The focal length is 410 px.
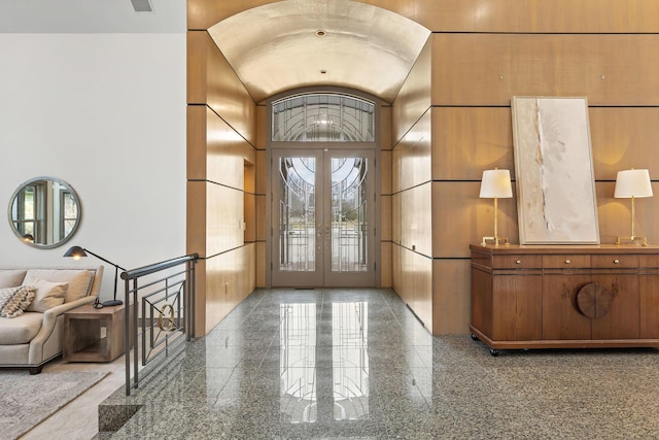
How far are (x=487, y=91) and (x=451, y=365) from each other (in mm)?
2889

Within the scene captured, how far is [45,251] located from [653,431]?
6.07 meters

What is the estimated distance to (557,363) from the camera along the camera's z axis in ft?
11.8

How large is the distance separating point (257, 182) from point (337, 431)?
18.3 feet

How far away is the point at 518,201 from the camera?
4336 mm

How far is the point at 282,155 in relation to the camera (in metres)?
7.52

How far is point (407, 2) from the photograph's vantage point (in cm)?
456

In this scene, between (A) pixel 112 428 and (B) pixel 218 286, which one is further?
(B) pixel 218 286

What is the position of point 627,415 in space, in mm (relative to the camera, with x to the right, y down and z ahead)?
(1904, 1250, 2617)

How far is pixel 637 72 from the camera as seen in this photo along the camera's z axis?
4.47m

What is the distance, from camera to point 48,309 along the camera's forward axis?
4301mm

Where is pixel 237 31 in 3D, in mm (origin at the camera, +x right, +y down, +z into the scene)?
(-1094, -2236, 4863)

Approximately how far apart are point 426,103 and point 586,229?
2.16m

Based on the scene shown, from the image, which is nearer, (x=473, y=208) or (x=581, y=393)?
(x=581, y=393)

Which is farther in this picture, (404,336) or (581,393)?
(404,336)

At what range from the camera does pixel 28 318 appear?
4066mm

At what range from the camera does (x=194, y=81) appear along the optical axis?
14.6 feet

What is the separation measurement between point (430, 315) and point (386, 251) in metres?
3.09

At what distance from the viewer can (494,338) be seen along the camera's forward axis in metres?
3.79

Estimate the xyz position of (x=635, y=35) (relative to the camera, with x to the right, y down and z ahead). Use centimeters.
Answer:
(333, -201, 446)

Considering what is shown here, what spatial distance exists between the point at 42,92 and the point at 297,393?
15.5ft
